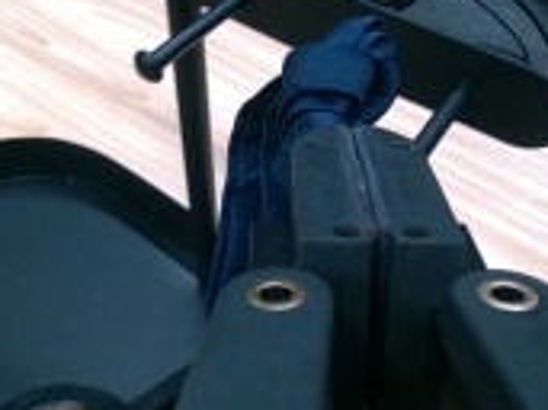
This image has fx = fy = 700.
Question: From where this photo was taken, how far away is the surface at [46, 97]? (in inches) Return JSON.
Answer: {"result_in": 17.5}

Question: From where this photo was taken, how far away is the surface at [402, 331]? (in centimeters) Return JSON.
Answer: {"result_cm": 8.3}

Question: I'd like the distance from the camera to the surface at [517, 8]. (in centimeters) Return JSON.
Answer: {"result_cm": 168.1}

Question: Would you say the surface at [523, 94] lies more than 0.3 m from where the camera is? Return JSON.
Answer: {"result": false}

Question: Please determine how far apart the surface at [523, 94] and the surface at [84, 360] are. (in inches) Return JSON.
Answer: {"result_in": 9.1}

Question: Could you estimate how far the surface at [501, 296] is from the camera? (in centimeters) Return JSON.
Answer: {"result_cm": 7.4}

